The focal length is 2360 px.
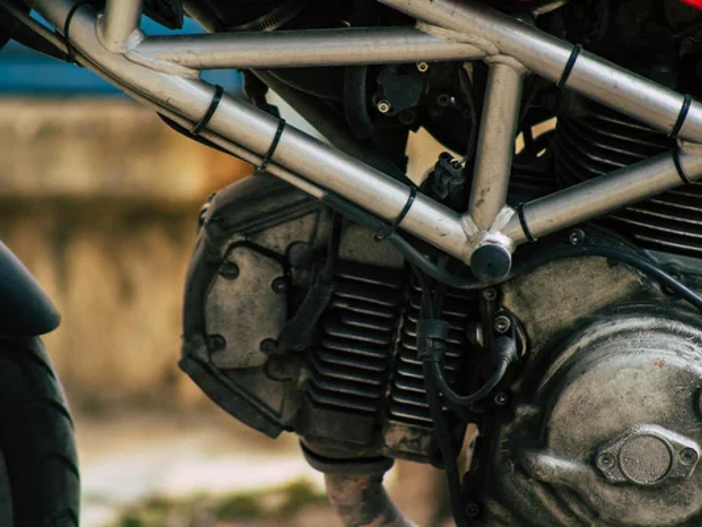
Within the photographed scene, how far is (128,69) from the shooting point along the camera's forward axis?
3.57 m

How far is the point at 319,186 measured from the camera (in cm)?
373

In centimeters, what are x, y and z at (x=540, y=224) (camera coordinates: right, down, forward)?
(30, -6, 371)

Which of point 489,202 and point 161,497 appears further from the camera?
point 161,497

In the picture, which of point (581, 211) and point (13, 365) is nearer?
point (581, 211)

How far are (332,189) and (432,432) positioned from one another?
820 millimetres

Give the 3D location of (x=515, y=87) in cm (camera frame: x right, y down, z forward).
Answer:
(25, -27, 358)

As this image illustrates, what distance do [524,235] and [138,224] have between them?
7.12 m

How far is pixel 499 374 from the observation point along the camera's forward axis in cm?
385

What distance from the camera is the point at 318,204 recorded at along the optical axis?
14.3 ft

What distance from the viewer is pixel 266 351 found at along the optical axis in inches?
176

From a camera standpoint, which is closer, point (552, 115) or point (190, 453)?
point (552, 115)

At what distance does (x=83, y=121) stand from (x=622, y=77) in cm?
705

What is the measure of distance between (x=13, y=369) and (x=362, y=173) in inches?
40.0

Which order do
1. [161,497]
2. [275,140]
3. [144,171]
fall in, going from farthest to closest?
[144,171] > [161,497] > [275,140]

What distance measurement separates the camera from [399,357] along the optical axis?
4.33 meters

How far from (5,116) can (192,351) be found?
6.04m

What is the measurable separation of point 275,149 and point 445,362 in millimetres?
769

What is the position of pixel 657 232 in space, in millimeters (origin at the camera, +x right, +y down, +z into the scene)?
(513, -52, 3938)

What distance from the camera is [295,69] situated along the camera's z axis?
4111 millimetres

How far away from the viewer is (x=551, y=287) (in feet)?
12.9

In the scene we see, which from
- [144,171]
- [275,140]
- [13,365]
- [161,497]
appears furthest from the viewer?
[144,171]

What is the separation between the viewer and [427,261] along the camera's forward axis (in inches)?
150
